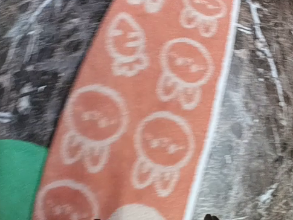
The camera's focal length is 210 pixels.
<question>Tell me the distance from the viewpoint to the orange towel located at 144,105.</question>
<answer>0.174m.</answer>
<question>What distance separates the point at 83,4 from the camera?</question>
<answer>0.190m.</answer>
<question>The point at 42,92 — depth?</question>
<answer>0.168m.</answer>
<question>Distance, the point at 153,129 to the orange towel located at 144,105?</question>
<answer>0.022m.</answer>
<question>Tell me the distance between the point at 104,127 and the point at 42,92.</question>
<answer>0.066m.</answer>
<question>What distance separates the point at 55,118 from the point at 106,104?</question>
<answer>0.046m.</answer>
<question>Length of the straight line joining the point at 83,4 and the point at 92,41?</question>
<answer>0.049m.</answer>
<question>Give the depth of the point at 106,104 relative to the camera.</question>
<answer>0.169m.</answer>
